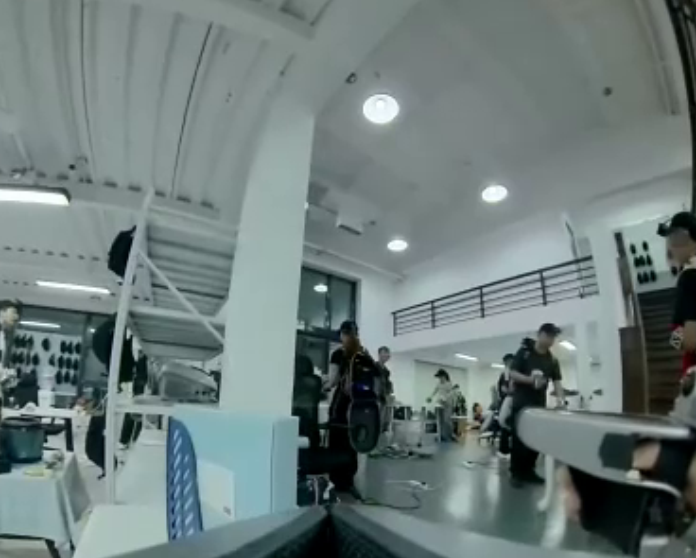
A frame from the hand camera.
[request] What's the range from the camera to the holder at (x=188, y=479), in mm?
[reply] Approximately 285 mm.
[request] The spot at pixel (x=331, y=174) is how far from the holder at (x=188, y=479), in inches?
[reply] Around 263.6 in.
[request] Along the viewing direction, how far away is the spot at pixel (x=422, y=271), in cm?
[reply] I'd say 837.6 cm.
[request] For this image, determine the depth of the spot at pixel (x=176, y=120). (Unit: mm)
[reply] It's roughly 1845 mm from the lens.
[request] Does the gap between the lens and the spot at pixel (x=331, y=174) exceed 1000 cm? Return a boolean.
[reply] False
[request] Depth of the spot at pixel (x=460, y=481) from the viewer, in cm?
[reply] Estimated at 237.7 cm.
